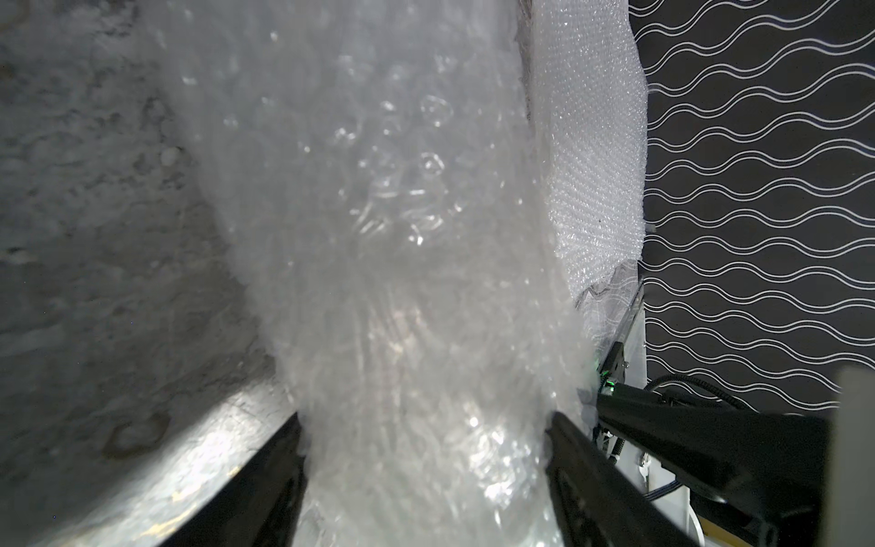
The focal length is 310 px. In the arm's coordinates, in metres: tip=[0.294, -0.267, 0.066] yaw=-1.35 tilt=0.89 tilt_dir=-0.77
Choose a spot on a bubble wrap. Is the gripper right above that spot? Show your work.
Bubble wrap: pixel (588, 86)
Where the gripper would land: (341, 381)
Error right in the image: about 0.267 m
Error up in the image: about 0.207 m
Image right, in the arm's axes = (cos(yaw), sin(yaw)) = (cos(-1.35), sin(-1.35)) = (0.219, -0.976)
Image up, in the arm's axes = (-sin(yaw), cos(yaw)) = (0.976, 0.219)
Move = error right * image right + error up * image up = 0.267 * (0.219, -0.976) + 0.207 * (0.976, 0.219) = (0.261, -0.215) m
Goal = tip + move = (0.294, -0.267) + (0.261, -0.215) = (0.555, -0.482) m
Distance to move = sqrt(0.261^2 + (-0.215)^2) = 0.338 m
Lined up (within 0.02 m)? 0.338 >= 0.02, so no
